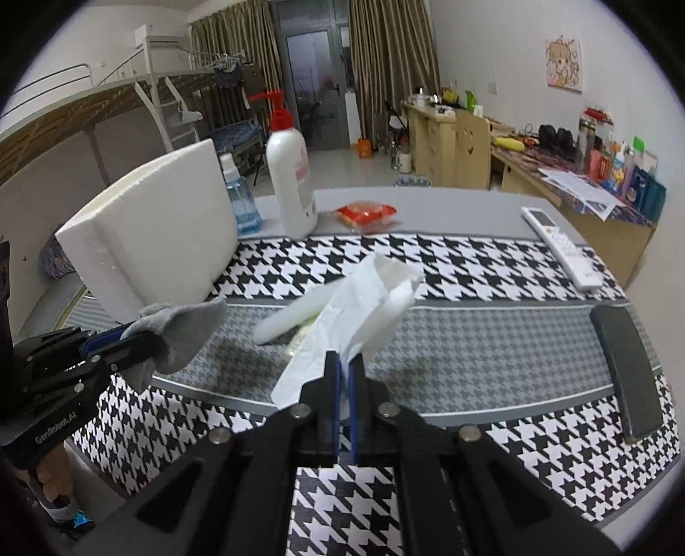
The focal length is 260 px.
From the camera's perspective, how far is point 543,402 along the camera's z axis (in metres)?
0.150

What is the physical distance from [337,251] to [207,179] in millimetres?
179

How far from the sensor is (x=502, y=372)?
178mm

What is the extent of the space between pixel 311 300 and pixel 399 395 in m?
0.097

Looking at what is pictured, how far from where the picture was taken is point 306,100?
2.955 metres

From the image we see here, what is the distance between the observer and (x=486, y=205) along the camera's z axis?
37.5 cm

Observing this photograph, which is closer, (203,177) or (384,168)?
(203,177)

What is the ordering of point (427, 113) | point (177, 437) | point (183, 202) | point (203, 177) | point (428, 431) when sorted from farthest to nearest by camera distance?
point (427, 113)
point (203, 177)
point (183, 202)
point (177, 437)
point (428, 431)

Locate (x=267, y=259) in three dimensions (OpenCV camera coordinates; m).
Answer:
(-0.096, -0.040, 0.321)

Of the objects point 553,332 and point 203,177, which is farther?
point 203,177

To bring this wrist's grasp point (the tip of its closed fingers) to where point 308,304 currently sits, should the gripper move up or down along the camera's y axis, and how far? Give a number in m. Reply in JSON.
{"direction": "up", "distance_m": 0.027}

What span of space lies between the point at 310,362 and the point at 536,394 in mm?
180

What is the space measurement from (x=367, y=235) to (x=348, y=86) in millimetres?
3653

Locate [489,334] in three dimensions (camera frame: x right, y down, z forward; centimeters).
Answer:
(13.0, 3.9, 20.6)

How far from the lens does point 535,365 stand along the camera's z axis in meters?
0.175

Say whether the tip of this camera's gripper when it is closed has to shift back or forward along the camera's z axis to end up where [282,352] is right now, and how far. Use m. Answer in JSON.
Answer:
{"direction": "forward", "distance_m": 0.090}

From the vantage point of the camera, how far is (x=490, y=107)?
145.8 cm

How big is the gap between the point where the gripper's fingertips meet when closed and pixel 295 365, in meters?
0.031

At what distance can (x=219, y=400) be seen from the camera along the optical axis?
0.614 ft

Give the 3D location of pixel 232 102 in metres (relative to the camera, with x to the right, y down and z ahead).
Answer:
(-1.571, -2.683, 2.774)

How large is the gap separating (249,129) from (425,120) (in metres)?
2.221

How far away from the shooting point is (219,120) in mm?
2952

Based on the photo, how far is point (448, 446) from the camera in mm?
62

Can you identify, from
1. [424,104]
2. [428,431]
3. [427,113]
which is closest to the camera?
[428,431]

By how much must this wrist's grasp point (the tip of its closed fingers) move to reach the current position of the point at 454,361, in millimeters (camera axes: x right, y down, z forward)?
(89, 20, 64)

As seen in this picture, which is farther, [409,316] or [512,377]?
[409,316]

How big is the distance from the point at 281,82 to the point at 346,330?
3.923 m
